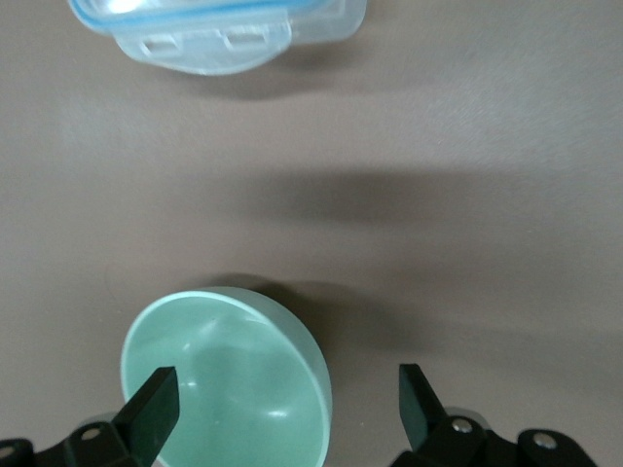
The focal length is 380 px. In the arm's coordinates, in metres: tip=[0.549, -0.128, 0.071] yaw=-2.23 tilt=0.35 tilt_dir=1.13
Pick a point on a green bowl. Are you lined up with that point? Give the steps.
Green bowl: at (256, 403)
Going straight down, the gripper lands at: (338, 306)
Gap right in the image ≈ -0.055 m
Gap up in the image ≈ -0.073 m
Image right, in the arm's axes = (cos(yaw), sin(yaw)) = (cos(-2.23), sin(-2.23)) = (-0.612, -0.790)
Image up, in the arm's axes = (-sin(yaw), cos(yaw)) = (0.790, -0.612)
Move = gap right * image right + gap up * image up = -0.055 * (-0.612, -0.790) + (-0.073) * (0.790, -0.612) = (-0.024, 0.088) m
New position = tip + move = (0.549, -0.128) + (-0.024, 0.088) = (0.525, -0.040) m
Length of the move = sqrt((-0.024)^2 + 0.088^2) = 0.091 m
Lined up (within 0.02 m)? 0.091 >= 0.02, so no
